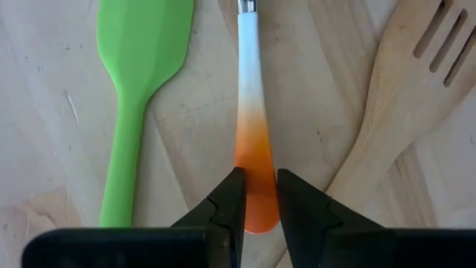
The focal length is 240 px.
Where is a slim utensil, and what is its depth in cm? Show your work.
Pixel: (251, 118)
Edge pixels: (238, 15), (261, 233)
Apparent size = sqrt((261 - 238)^2 + (233 - 15)^2) = 219 px
Real size ≈ 8.5 cm
Distance = focal length * real size / apparent size = 240 * 8.5 / 219 = 9.3 cm
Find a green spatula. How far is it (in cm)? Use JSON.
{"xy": [137, 88], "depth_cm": 8.8}
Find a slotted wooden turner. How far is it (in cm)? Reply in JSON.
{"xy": [402, 104], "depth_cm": 10.0}
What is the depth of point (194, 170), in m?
0.096
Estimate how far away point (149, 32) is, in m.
0.087
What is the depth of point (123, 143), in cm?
8.9
